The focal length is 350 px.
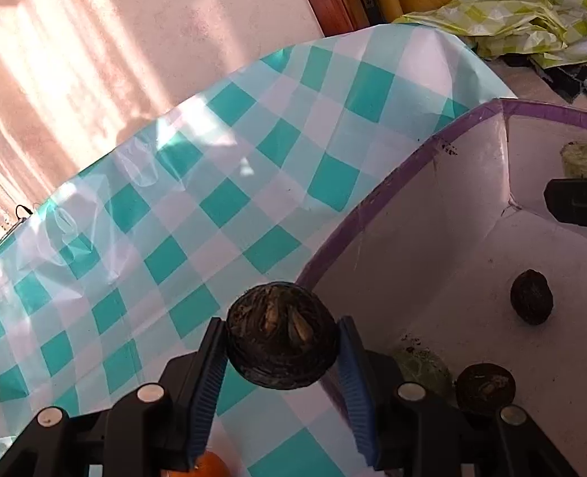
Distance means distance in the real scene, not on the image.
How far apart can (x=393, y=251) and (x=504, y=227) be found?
13.8 cm

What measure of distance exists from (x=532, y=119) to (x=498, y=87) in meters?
0.05

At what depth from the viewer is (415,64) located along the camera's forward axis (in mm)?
289

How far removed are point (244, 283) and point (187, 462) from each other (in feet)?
1.02

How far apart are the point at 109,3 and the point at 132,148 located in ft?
1.73

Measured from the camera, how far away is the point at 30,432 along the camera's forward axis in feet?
0.17

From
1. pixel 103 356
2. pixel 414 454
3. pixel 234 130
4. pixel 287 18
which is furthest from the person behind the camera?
pixel 287 18

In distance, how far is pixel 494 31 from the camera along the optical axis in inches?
28.52

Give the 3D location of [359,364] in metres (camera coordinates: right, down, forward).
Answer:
(0.018, 0.035, 0.091)

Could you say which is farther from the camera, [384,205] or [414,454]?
[384,205]

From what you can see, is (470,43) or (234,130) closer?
(234,130)

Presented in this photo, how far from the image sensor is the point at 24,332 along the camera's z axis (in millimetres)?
413

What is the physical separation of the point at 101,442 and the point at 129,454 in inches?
0.60

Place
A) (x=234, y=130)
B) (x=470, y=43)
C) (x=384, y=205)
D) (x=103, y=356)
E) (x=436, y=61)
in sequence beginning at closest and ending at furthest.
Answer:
(x=384, y=205) < (x=436, y=61) < (x=103, y=356) < (x=234, y=130) < (x=470, y=43)

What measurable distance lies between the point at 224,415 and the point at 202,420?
0.21 metres

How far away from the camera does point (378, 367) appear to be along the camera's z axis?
0.296 feet

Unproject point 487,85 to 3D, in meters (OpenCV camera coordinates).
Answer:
(0.170, -0.133, 0.248)

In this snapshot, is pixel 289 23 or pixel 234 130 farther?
pixel 289 23

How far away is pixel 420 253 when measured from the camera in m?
0.24

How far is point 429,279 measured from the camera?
9.98 inches

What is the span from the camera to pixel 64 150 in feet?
2.75

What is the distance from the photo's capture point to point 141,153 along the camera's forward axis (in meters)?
0.48

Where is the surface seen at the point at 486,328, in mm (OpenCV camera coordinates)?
(143, 66, 224)
